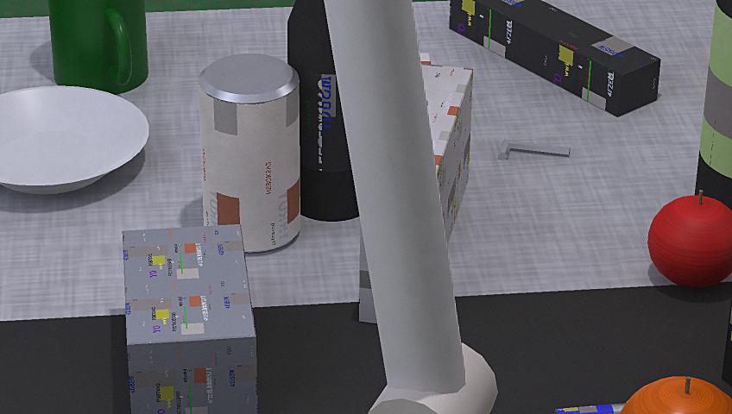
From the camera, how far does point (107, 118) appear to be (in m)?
1.50

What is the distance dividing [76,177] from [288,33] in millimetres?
204

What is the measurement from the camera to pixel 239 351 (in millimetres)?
1190

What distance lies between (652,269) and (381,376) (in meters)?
0.22

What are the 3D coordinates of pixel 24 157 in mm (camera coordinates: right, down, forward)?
(-247, -36, 1473)

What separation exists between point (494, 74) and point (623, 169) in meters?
0.17

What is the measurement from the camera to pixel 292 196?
53.70 inches

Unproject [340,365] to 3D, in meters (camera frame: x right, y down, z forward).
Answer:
(-0.016, 0.099, 1.267)

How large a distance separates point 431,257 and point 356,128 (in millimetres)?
77

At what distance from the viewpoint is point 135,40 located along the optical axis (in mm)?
1554

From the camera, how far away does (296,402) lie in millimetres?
1234

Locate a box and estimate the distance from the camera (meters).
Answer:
[562, 51], 1.564 meters

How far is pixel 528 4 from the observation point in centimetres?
162.1

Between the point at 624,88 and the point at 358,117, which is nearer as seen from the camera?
the point at 358,117

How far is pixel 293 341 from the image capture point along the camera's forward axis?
50.73 inches

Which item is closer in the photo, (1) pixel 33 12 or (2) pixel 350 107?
(2) pixel 350 107

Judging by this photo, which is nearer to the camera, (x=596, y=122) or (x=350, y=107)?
(x=350, y=107)

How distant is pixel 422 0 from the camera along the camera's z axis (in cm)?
309.2
